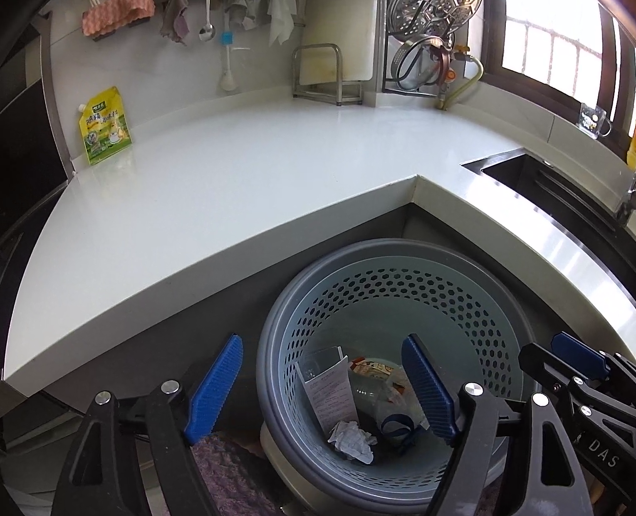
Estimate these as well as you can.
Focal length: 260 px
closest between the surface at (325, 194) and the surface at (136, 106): The surface at (325, 194).
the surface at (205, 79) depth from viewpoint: 50 centimetres.
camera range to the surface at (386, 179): 24 centimetres.
